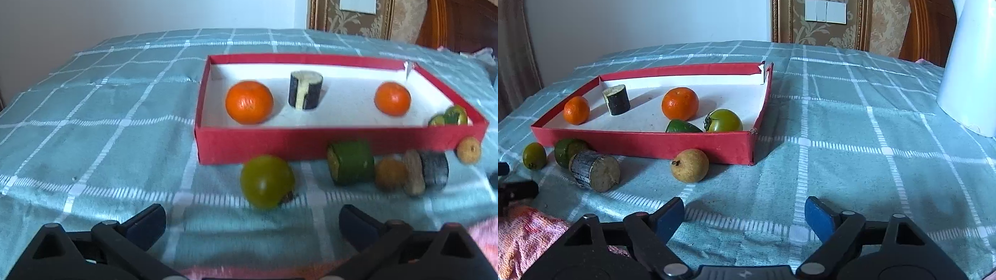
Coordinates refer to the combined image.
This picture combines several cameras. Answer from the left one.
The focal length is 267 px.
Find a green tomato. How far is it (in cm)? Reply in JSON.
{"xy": [266, 181], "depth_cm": 15.4}
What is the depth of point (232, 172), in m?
0.199
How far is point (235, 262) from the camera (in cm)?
13.6
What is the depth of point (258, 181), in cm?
15.5
